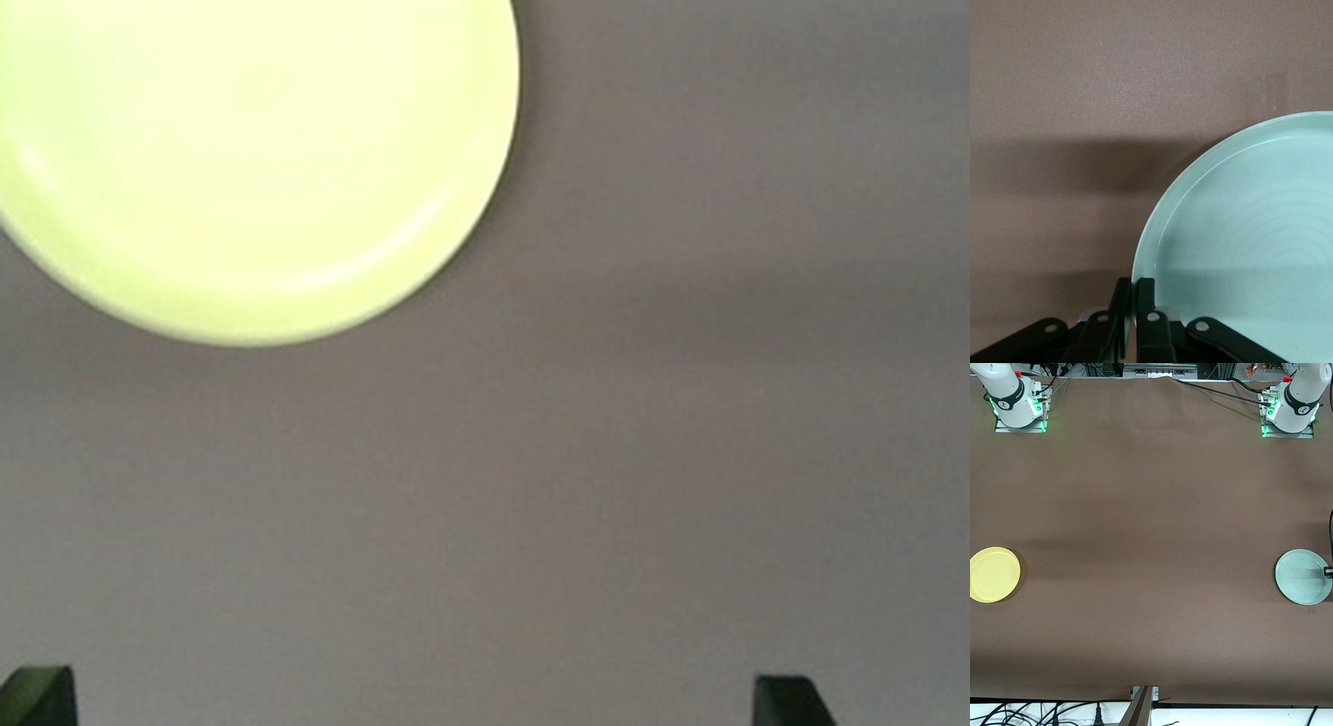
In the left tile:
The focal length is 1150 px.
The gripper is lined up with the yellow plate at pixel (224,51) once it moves 7.9cm to the left and 11.1cm up.
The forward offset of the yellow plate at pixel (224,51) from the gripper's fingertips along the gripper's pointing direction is 23.0cm.
